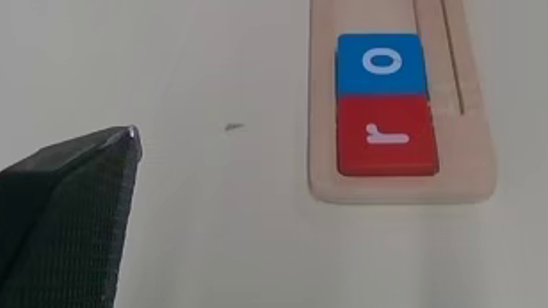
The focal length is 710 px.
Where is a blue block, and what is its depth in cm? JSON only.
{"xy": [376, 63], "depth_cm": 25.3}
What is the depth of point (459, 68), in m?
0.260
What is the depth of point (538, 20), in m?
0.278
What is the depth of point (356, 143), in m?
0.230
